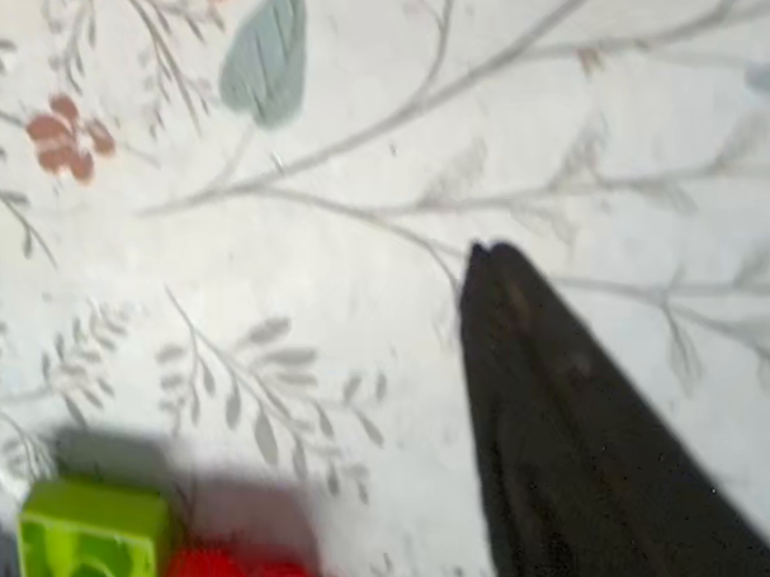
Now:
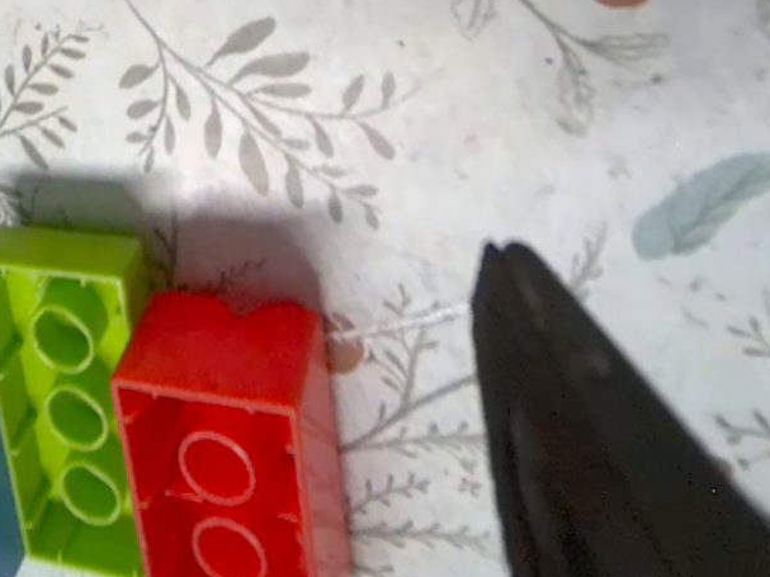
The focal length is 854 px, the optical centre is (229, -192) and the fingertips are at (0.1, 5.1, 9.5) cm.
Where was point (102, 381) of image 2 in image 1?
out of view
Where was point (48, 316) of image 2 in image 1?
[82, 567]
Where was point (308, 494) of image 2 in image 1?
out of view
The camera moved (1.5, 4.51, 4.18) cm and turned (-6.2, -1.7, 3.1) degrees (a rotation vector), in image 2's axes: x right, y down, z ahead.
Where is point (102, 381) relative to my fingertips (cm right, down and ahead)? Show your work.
Same point in image 1: out of view, so can't triangulate
Depth by eye ≈ 15.9 cm
Right of the camera ≈ -2.4 cm
Down from the camera ≈ 10.0 cm
From the fingertips = (right, down, depth) − fingertips = (-2.4, 10.0, 15.9) − (0.1, 5.1, 9.5) = (-2.5, 4.9, 6.4) cm
Between the fingers? no
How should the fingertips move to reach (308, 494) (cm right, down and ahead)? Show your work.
Same point in image 1: out of view, so can't triangulate
Depth by eye ≈ 13.5 cm
Right of the camera ≈ 1.3 cm
Down from the camera ≈ 10.1 cm
From the fingertips = (right, down, depth) − fingertips = (1.3, 10.1, 13.5) − (0.1, 5.1, 9.5) = (1.2, 5.0, 4.0) cm
Between the fingers? no
